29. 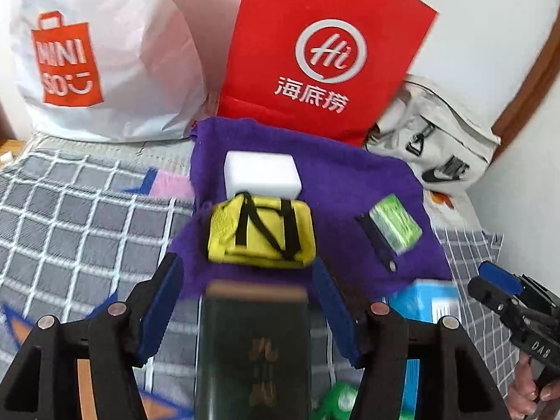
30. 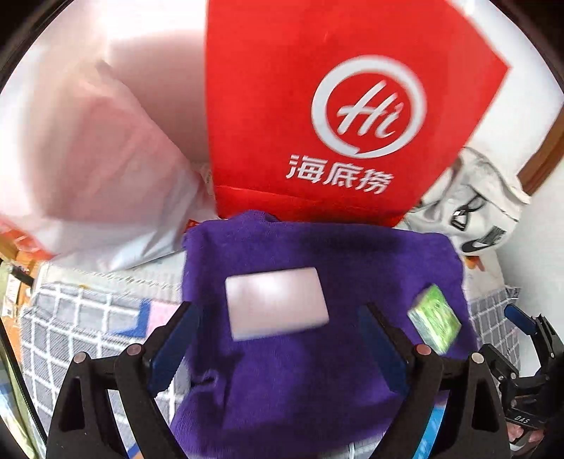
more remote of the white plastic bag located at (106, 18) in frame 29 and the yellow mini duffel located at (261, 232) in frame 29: The yellow mini duffel.
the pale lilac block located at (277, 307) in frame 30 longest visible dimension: 7.9 centimeters.
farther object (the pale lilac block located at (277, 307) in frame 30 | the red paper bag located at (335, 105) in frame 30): The pale lilac block.
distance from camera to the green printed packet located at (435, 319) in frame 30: 19.4 centimeters.
